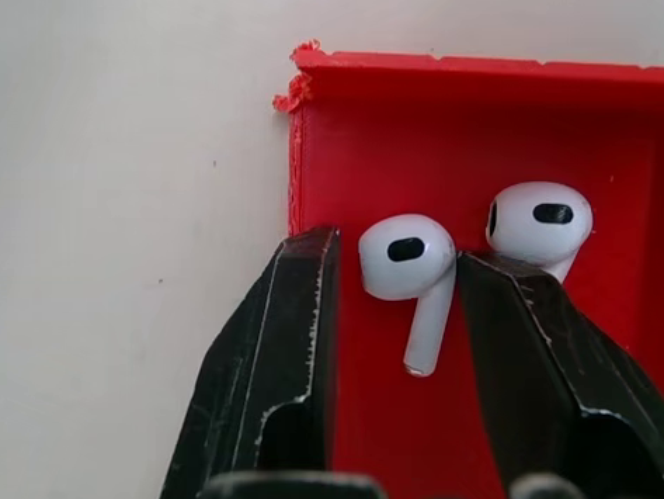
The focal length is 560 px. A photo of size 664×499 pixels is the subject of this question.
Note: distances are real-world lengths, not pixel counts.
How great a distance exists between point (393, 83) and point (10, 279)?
3.66 inches

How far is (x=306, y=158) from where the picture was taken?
11.2 cm

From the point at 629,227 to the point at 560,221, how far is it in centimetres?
2.9

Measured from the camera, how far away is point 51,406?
0.418 ft

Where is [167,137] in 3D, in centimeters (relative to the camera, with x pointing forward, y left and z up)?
(11.6, 3.4, 2.3)

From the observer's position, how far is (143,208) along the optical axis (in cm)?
11.9

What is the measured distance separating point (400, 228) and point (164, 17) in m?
0.065

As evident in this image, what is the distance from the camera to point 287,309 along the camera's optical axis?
0.230 feet

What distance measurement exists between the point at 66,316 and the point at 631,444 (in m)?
0.111

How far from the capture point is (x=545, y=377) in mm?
65

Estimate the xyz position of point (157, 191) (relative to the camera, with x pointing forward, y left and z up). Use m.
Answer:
(0.118, 0.037, 0.012)

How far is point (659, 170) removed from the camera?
0.108m

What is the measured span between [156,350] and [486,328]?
2.94 inches

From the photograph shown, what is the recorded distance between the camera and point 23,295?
0.403ft

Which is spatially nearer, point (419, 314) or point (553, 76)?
point (553, 76)

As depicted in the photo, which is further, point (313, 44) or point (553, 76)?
point (313, 44)

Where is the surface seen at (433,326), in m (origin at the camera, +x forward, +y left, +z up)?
(0.106, -0.019, -0.015)

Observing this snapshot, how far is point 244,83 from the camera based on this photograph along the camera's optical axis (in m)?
0.114

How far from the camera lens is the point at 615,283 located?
0.364 ft
